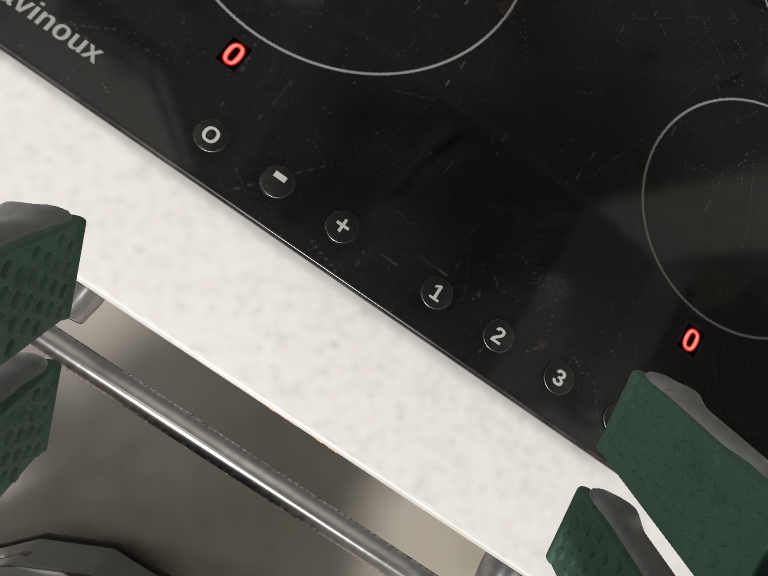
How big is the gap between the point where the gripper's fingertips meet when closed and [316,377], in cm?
17.9

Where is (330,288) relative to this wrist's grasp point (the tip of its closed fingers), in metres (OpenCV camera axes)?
(-0.019, -0.025, 0.185)

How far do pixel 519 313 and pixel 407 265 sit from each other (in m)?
0.066

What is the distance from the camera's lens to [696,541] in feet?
0.326

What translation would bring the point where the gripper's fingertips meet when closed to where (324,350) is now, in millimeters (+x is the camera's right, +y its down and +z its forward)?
(-22, 7, 179)

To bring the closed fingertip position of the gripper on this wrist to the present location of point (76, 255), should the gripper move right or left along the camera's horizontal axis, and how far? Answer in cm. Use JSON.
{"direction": "left", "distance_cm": 4.8}

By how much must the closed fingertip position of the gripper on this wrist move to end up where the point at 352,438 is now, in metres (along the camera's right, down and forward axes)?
(-0.007, 0.051, 0.175)

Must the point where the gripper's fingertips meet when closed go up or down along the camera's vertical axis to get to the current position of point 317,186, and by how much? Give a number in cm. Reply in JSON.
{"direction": "up", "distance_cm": 7.7}

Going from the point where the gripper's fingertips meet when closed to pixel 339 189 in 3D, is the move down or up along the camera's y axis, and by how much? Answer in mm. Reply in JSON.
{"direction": "up", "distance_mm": 76}

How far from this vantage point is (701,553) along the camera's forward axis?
0.097 metres

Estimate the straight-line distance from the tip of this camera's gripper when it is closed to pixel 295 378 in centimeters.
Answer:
17.9

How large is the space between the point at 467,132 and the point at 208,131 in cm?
13.8

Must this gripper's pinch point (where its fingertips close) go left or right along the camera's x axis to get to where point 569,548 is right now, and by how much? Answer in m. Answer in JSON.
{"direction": "right", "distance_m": 0.049}

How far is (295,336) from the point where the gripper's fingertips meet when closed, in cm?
18.1

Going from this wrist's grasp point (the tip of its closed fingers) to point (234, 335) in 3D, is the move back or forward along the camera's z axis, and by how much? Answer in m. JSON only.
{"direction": "forward", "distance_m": 0.172}

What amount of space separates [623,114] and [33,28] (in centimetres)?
32.1

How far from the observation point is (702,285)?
0.349 m

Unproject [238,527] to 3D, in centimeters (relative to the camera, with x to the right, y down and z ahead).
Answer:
(-27.3, 44.9, 112.9)

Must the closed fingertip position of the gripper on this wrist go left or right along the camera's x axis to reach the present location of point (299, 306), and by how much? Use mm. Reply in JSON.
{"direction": "left", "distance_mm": 35}

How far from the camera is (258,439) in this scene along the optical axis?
1.161 m
